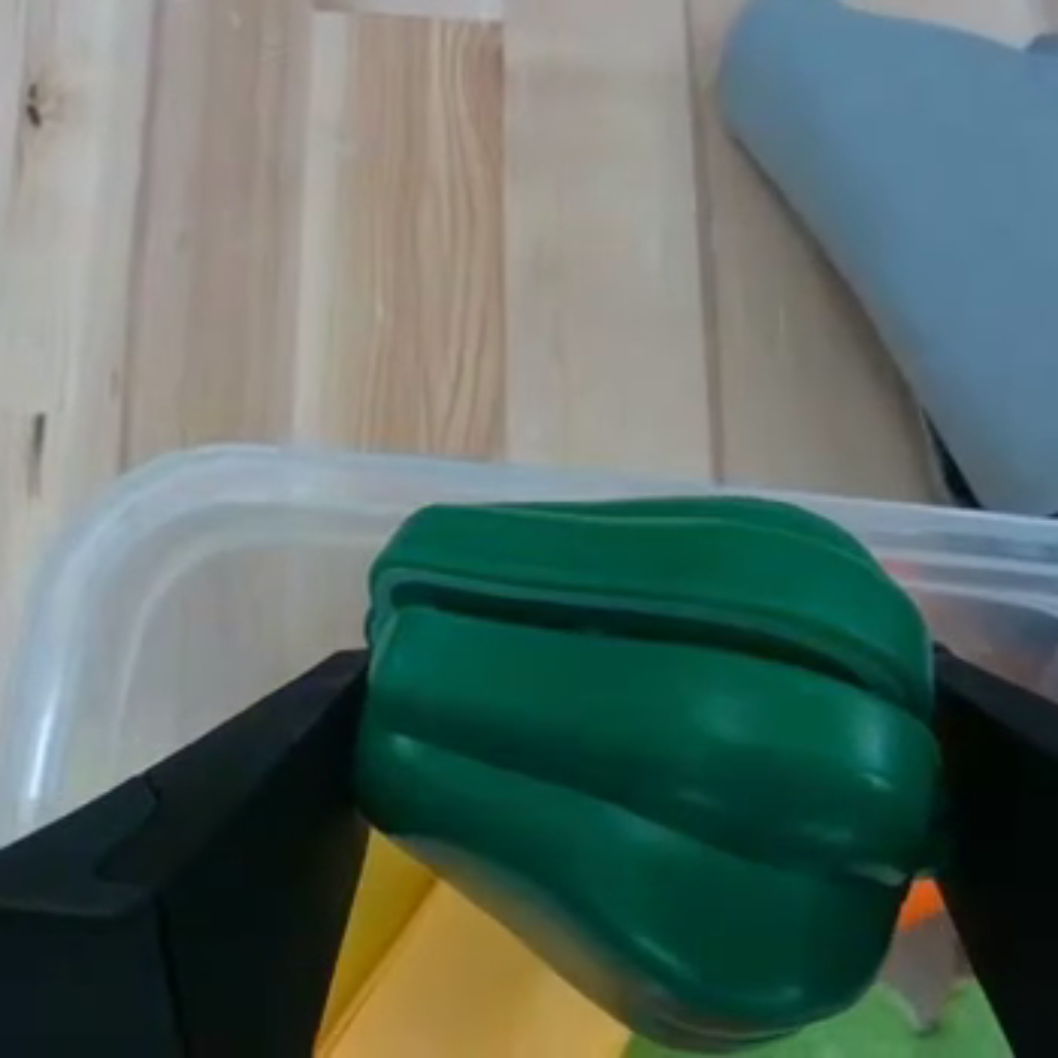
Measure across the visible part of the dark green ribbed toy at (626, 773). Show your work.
Physical span ≈ 5.0 cm
Edges: (358, 773), (938, 773)
Span in pixels = 938 - 358 = 580 px
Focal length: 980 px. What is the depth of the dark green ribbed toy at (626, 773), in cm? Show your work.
Depth = focal length × physical span / span in pixels = 980 × 5.0 / 580 = 8.4 cm
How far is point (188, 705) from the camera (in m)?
0.186
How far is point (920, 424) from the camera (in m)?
0.216
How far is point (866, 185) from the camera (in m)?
0.202
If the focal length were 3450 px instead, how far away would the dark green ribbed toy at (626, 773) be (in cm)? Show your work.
Depth = focal length × physical span / span in pixels = 3450 × 5.0 / 580 = 29.7 cm
